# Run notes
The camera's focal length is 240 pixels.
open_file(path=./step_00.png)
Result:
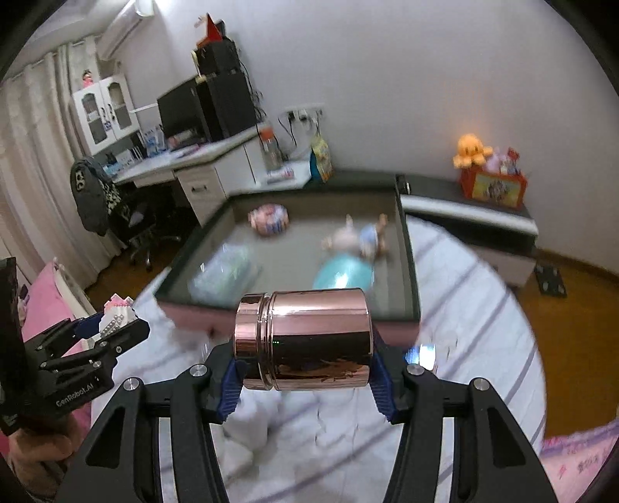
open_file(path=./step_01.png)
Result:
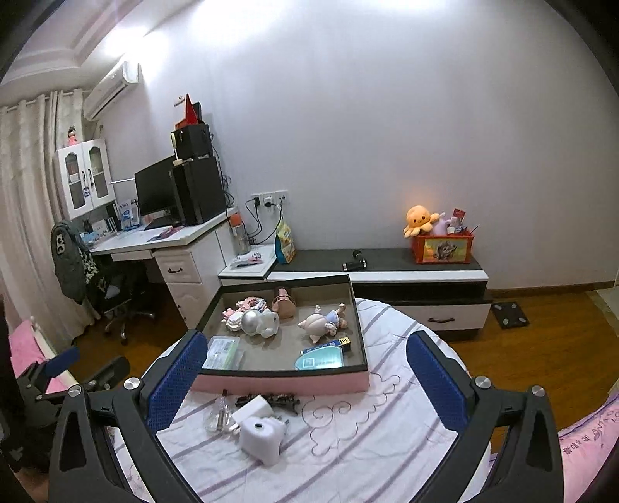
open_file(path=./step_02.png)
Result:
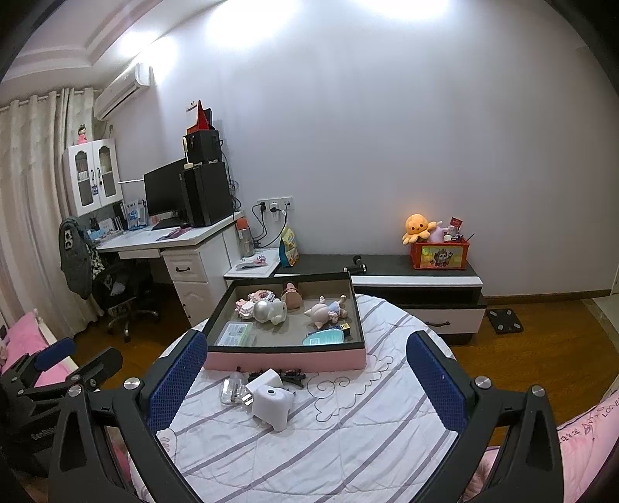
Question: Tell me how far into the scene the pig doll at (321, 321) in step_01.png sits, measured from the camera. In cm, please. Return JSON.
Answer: {"value_cm": 38.6}

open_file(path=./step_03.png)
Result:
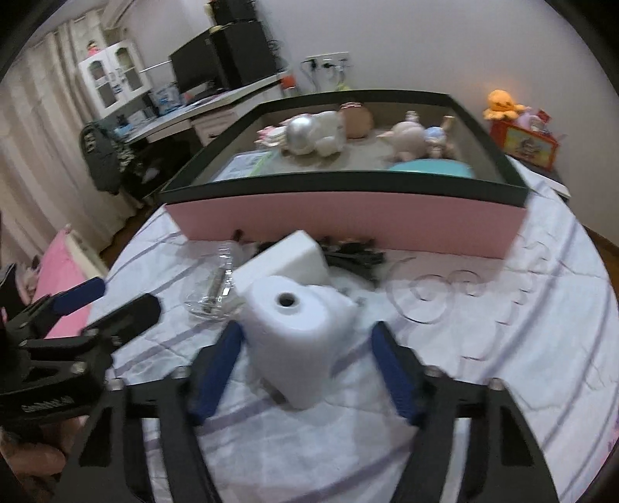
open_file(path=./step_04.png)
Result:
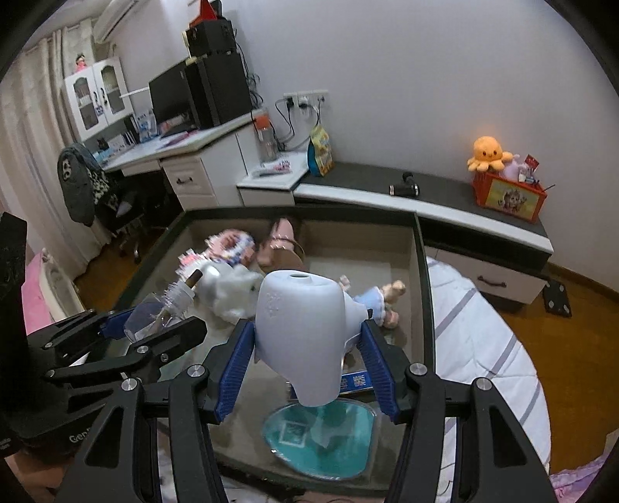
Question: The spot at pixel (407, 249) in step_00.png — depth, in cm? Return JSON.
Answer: {"value_cm": 23.7}

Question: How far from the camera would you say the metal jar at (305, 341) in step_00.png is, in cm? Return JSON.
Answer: {"value_cm": 9.0}

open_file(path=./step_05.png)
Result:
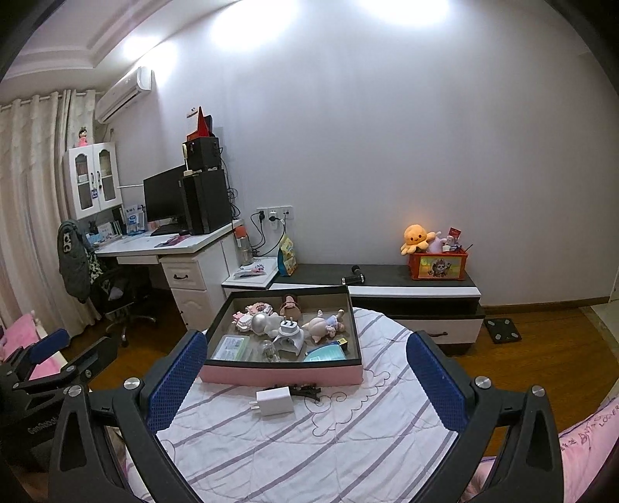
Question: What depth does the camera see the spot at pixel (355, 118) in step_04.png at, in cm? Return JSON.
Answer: {"value_cm": 97.0}

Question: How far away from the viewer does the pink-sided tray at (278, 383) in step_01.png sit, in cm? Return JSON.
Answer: {"value_cm": 29.0}

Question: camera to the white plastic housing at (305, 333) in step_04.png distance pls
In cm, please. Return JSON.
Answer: {"value_cm": 8.9}

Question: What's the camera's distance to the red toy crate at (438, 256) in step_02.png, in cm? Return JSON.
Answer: {"value_cm": 116.8}

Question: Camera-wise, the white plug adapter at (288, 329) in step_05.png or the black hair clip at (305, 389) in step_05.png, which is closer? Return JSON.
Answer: {"value": "black hair clip"}

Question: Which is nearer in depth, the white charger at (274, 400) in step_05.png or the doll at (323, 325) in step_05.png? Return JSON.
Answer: {"value": "white charger"}

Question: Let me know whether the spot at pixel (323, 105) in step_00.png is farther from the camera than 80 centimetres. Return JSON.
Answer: {"value": true}

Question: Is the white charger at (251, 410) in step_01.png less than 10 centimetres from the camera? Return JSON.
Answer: {"value": false}

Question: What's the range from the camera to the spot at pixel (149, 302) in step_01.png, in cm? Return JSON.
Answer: {"value_cm": 177.7}

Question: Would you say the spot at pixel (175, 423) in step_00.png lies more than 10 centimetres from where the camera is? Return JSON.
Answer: {"value": false}

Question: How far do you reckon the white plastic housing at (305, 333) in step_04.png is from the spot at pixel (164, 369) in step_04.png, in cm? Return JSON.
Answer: {"value_cm": 15.6}

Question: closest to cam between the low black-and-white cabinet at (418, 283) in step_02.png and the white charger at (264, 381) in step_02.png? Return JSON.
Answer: {"value": "white charger"}

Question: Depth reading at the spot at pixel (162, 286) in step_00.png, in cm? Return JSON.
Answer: {"value_cm": 25.2}

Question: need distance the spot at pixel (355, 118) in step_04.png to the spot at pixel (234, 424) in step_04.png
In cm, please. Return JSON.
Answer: {"value_cm": 120.3}

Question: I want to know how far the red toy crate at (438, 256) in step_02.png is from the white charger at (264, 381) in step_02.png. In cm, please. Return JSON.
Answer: {"value_cm": 119.0}

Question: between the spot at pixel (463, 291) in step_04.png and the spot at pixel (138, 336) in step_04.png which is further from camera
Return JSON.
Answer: {"value": "spot at pixel (463, 291) in step_04.png"}

